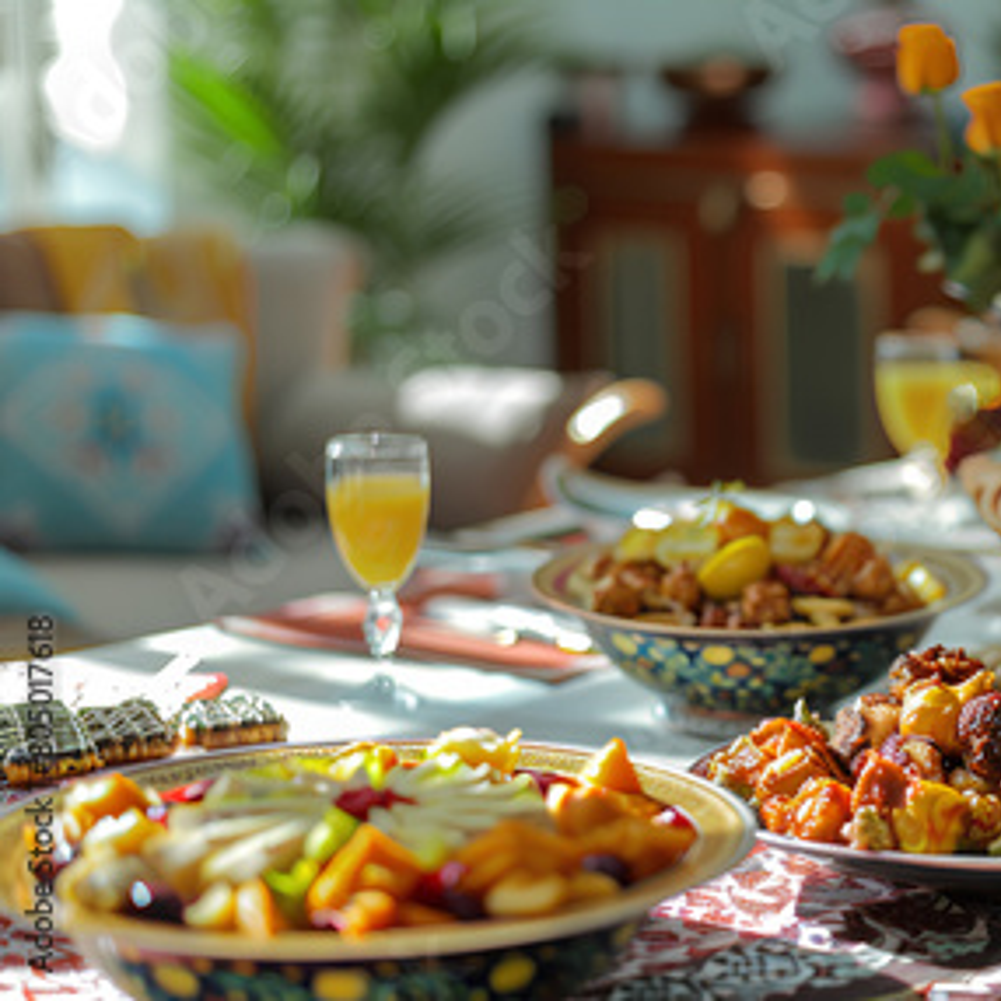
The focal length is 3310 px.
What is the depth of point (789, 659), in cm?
179.1
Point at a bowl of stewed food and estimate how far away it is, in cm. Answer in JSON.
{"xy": [750, 607], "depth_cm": 180.9}
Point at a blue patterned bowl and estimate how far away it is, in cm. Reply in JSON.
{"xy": [754, 656], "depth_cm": 178.5}
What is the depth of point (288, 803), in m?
1.36
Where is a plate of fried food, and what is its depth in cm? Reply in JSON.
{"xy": [995, 782], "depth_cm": 152.3}
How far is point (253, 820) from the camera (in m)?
1.35
